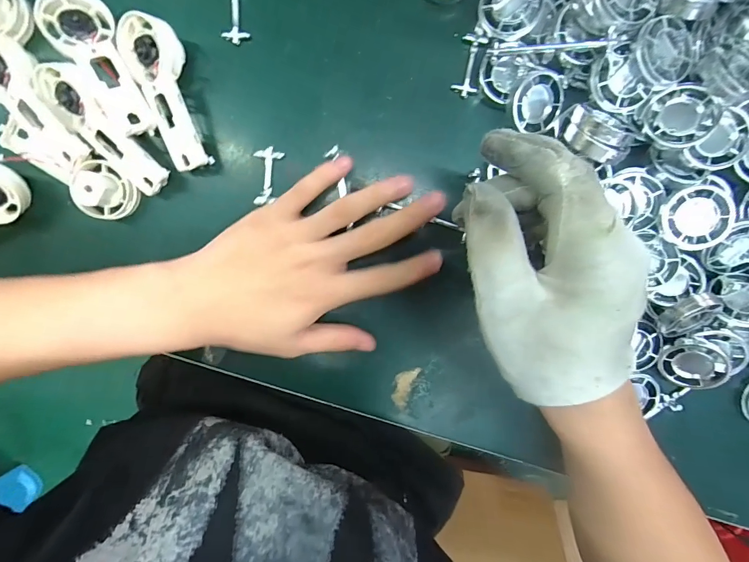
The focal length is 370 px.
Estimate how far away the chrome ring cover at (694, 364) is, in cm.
26.5
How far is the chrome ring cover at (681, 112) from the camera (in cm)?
23.3
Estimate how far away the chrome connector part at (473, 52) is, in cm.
25.1
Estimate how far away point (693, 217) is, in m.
0.230
